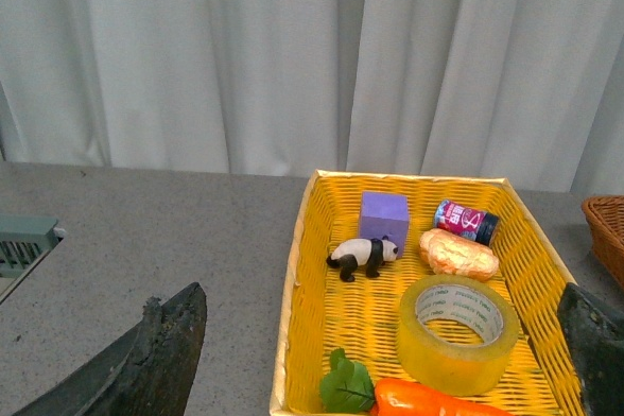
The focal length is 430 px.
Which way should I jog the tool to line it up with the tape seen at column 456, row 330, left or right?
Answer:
Right
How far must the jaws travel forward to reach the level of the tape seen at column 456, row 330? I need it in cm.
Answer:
Roughly 25.7cm
